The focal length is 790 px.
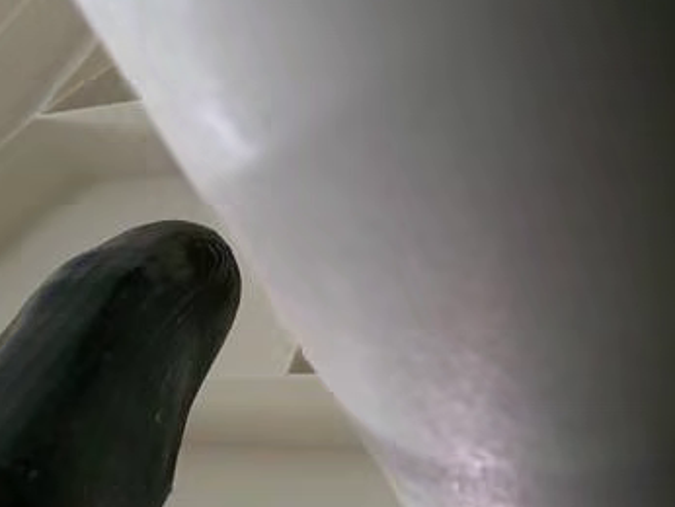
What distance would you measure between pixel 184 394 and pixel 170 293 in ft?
0.03

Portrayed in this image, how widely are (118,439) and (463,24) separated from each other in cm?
4.5

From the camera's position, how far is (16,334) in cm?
7.0

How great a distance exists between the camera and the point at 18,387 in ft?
0.21

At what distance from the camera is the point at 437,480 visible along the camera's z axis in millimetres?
69

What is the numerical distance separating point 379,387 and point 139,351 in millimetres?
22

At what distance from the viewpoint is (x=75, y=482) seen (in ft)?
0.21

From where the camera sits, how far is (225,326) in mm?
93

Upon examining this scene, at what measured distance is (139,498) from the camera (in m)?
0.07

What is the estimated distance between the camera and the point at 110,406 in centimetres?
6.9

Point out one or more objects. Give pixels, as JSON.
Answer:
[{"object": "rod", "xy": [551, 194]}]

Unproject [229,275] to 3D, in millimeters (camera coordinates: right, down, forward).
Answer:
(-12, 2, 93)

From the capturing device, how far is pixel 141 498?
7.3cm

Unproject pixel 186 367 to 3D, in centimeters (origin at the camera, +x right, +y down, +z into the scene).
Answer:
(-1.5, 1.1, 8.2)
